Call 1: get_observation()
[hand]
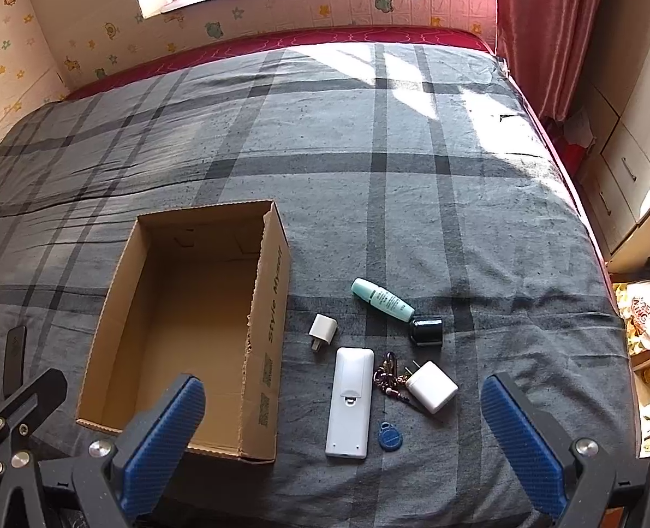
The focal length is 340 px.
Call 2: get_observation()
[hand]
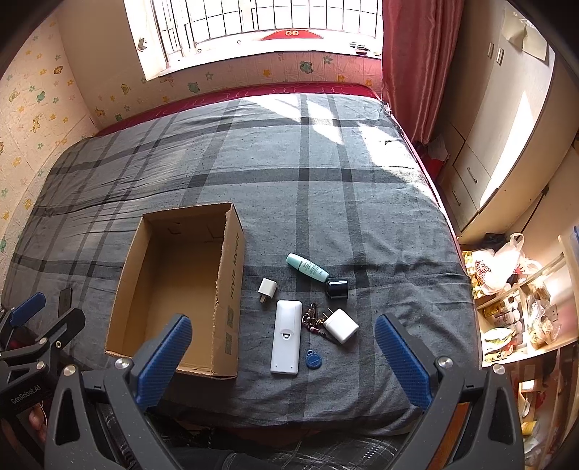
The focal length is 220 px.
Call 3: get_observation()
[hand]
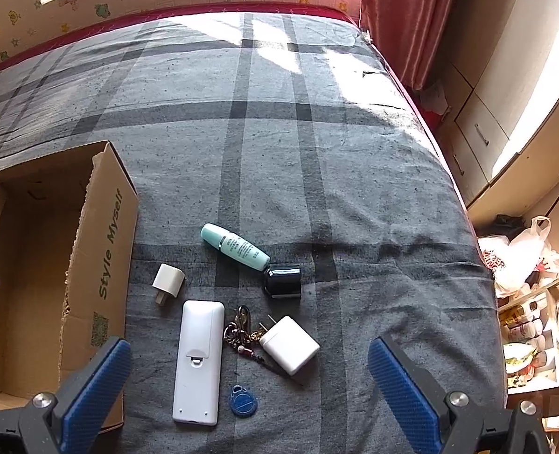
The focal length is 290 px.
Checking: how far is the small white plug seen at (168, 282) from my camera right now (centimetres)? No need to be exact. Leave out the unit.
29
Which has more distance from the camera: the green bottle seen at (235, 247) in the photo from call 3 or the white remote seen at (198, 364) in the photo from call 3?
green bottle
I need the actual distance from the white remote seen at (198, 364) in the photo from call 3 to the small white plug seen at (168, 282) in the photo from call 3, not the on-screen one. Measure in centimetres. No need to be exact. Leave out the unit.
9
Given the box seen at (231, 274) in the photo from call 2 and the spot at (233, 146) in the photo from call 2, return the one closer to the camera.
box seen at (231, 274) in the photo from call 2
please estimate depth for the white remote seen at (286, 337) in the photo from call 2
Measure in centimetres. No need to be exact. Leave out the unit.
36
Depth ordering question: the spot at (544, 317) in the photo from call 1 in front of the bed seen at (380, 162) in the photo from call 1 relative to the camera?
yes
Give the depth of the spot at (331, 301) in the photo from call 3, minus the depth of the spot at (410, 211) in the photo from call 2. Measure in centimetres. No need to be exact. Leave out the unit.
-17
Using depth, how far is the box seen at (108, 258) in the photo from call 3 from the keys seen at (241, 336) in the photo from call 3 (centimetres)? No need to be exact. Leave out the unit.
16
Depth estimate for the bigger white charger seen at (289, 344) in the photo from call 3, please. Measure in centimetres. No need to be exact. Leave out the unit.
27
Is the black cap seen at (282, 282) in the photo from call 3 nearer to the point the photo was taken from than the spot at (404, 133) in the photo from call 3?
yes
